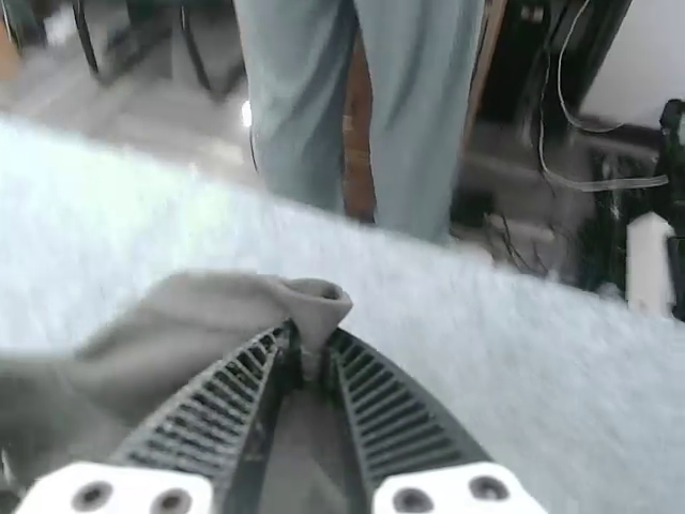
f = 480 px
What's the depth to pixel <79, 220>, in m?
0.39 m or so.

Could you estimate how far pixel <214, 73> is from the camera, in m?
I'd estimate 1.69 m.

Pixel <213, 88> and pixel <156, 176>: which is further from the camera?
My answer is pixel <213, 88>.

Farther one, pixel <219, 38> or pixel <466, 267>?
The more distant is pixel <219, 38>.

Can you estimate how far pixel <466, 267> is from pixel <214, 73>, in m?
~1.56 m

